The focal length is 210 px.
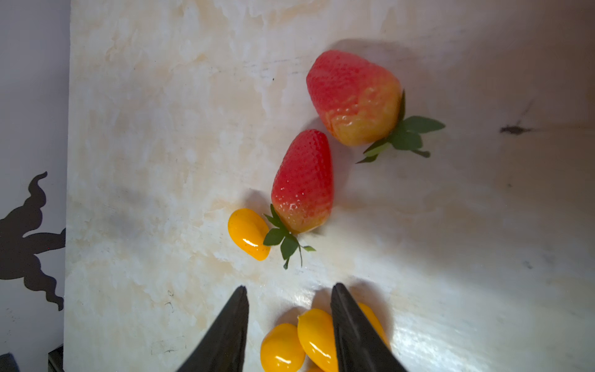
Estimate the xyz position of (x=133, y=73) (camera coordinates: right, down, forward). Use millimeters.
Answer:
(-194, -122, 258)

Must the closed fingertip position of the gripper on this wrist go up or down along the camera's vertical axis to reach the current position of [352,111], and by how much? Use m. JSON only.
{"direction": "up", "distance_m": 0.084}

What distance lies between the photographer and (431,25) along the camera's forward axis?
116mm

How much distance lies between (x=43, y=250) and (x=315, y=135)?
1.846 ft

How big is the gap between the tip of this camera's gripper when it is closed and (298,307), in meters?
0.07

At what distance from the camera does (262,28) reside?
0.17 meters

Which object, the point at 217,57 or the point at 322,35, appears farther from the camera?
the point at 217,57

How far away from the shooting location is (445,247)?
0.11 m

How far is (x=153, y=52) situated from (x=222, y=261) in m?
0.23

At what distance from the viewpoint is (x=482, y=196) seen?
0.11 meters

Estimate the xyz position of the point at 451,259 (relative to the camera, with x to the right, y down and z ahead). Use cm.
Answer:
(8.7, 4.0, 11.2)

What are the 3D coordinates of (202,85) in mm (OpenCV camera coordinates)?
(-85, -84, 201)

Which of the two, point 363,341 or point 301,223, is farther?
point 301,223

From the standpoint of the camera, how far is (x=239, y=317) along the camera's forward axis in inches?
3.19

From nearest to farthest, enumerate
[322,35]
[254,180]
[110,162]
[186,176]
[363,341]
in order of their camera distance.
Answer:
[363,341]
[322,35]
[254,180]
[186,176]
[110,162]

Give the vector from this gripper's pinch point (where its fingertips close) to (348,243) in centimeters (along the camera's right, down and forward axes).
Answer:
(3.7, -1.2, 4.2)

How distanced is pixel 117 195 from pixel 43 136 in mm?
256

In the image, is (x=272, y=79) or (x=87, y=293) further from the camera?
(x=87, y=293)

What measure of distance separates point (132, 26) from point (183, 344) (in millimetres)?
350

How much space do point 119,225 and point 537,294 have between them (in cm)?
38.4

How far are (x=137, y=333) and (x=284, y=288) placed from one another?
9.08 inches

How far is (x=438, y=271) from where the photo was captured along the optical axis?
4.51 inches

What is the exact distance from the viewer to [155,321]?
238 millimetres

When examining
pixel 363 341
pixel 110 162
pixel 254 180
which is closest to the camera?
pixel 363 341

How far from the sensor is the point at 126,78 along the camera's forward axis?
0.27 meters

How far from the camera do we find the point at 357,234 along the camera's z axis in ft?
0.44

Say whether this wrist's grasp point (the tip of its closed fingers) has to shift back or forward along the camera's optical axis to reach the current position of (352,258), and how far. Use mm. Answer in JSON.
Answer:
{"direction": "forward", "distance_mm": 41}
